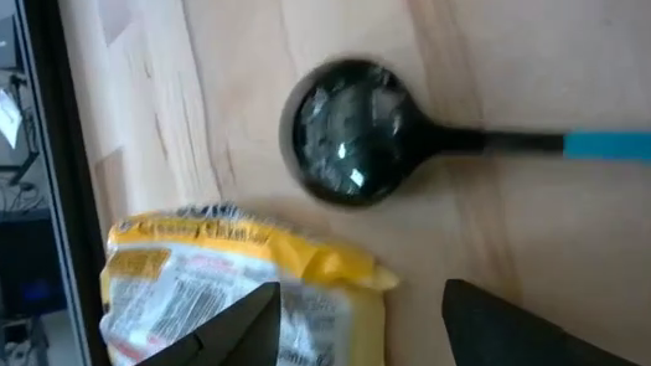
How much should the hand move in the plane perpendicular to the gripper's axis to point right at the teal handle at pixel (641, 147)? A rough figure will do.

right by 48 millimetres / up by 44 millimetres

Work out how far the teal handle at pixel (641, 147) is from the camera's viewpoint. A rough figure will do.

74 millimetres

